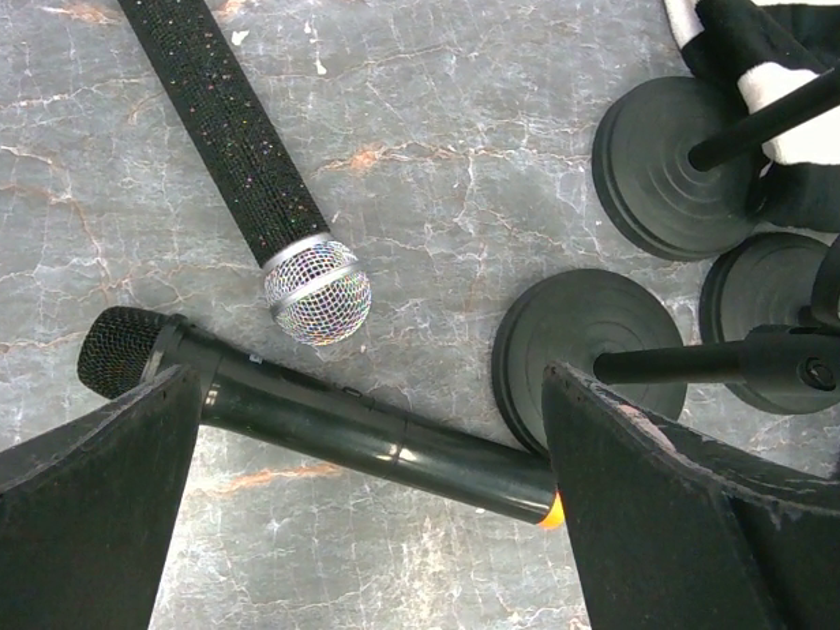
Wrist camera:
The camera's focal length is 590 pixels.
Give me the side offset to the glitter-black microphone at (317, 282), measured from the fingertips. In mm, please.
left by 24 mm
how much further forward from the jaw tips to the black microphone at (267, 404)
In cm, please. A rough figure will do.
5 cm
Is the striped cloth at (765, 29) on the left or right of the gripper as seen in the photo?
right
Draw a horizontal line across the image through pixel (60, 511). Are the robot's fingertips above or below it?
above
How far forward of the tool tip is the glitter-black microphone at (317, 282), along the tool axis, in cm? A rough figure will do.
9 cm
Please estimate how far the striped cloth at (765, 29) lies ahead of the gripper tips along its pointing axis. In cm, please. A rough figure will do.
26 cm
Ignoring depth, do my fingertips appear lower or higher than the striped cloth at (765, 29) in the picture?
lower
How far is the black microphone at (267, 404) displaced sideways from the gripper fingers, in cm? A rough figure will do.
left by 5 cm
